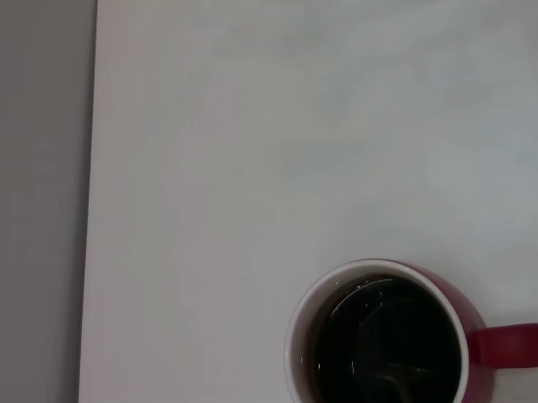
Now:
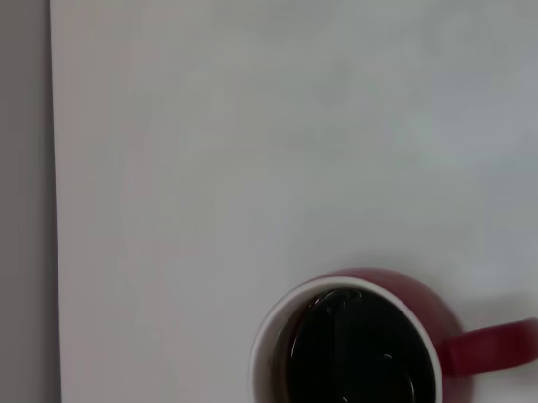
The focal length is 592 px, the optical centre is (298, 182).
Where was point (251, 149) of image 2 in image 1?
[286, 165]
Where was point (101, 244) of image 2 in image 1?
[142, 249]
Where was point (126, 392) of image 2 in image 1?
[155, 388]
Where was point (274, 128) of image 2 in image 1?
[307, 147]
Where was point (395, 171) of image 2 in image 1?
[418, 188]
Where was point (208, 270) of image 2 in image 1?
[239, 274]
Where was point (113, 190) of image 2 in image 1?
[156, 200]
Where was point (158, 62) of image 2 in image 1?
[205, 87]
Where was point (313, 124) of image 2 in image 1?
[343, 144]
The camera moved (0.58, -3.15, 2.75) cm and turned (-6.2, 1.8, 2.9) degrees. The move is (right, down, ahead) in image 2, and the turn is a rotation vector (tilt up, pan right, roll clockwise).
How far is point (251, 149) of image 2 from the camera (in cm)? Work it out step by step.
Match in image 1: (286, 165)
Lens distortion: small
Corrected for the turn = (286, 165) rotated by (6.2, -1.8, -2.9) degrees = (265, 102)
Parallax in y = 102 - 149 = -47 px
Pixels from centre = 102 - 182 = -80 px
Depth = (focal length · move down - pixels from centre · move ahead) / parallax = (592 · (-3.15) - (-80) · 2.75) / (-47) = (-1864.8 - (-220)) / (-47) = -1644.8 / (-47) = 35.0 cm
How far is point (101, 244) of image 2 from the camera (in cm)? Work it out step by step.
Match in image 1: (142, 249)
Lens distortion: small
Corrected for the turn = (142, 249) rotated by (6.2, -1.8, -2.9) degrees = (125, 193)
Parallax in y = 193 - 244 = -51 px
Pixels from centre = 193 - 182 = 11 px
Depth = (focal length · move down - pixels from centre · move ahead) / parallax = (592 · (-3.15) - 11 · 2.75) / (-51) = (-1864.8 - 30.25) / (-51) = -1895.05 / (-51) = 37.2 cm
